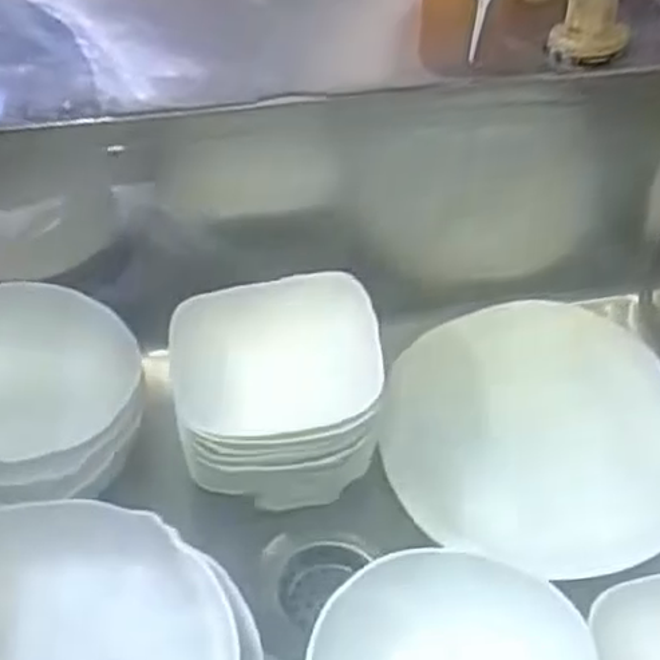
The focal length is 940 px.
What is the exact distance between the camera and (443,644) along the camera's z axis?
20.48 inches

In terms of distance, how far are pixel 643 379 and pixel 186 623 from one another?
348 mm

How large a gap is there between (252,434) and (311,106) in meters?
0.236

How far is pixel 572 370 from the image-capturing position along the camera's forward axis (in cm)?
67.4

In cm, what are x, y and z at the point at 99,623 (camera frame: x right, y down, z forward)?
(-14.0, 17.9, 55.5)

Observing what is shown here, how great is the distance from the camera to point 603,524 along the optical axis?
68.7 centimetres

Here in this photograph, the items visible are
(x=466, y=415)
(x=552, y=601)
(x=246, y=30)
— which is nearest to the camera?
(x=552, y=601)

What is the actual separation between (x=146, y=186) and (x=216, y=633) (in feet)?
1.048

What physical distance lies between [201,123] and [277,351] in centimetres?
17.5

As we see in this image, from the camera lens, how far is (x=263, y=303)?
0.644 metres

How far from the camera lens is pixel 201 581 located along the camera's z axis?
0.550 meters

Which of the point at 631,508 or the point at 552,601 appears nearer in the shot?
the point at 552,601

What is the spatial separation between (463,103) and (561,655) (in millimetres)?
370

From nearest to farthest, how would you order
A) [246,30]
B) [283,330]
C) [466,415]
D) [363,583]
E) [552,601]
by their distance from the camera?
[552,601] < [363,583] < [283,330] < [466,415] < [246,30]

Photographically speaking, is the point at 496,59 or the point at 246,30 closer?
the point at 496,59

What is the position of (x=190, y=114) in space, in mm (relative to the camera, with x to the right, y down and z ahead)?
(-98, -151, 656)

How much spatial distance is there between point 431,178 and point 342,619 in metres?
0.304

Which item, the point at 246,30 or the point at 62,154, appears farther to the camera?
the point at 246,30

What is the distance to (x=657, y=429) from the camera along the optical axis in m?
0.670

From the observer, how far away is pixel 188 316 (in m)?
0.634

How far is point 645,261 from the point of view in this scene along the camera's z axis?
2.282 ft

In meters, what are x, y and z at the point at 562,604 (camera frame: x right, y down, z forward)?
(0.121, 0.145, 0.504)

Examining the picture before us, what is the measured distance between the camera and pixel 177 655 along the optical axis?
0.559 meters
